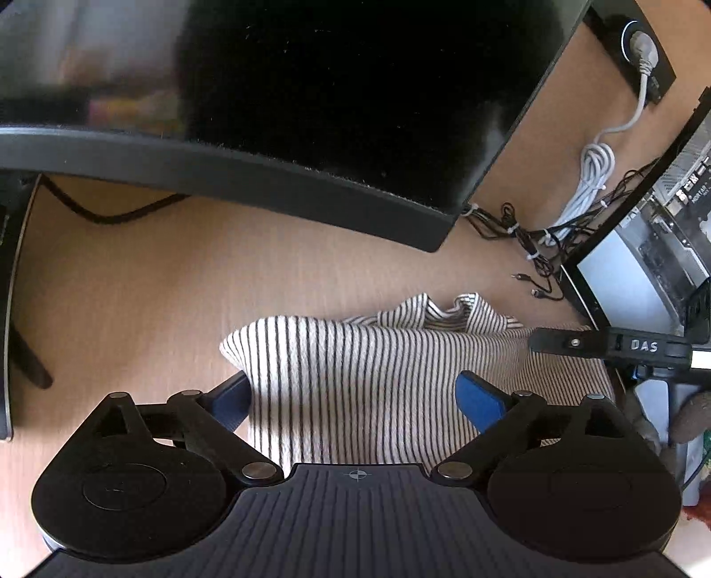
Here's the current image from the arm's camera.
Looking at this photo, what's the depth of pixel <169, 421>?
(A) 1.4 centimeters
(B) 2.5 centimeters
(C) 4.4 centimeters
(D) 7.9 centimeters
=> D
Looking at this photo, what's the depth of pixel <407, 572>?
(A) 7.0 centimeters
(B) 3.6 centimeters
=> B
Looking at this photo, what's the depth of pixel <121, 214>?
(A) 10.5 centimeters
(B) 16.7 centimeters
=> B
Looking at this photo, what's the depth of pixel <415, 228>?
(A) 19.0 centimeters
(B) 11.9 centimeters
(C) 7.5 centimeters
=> B
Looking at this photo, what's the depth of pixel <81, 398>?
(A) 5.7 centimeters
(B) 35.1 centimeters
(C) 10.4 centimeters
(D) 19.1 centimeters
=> C
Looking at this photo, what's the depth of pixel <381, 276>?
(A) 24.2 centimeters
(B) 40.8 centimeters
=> A
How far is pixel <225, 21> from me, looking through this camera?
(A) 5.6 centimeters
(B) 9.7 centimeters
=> A
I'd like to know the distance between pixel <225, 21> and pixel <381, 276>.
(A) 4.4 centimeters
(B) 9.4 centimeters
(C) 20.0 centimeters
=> C
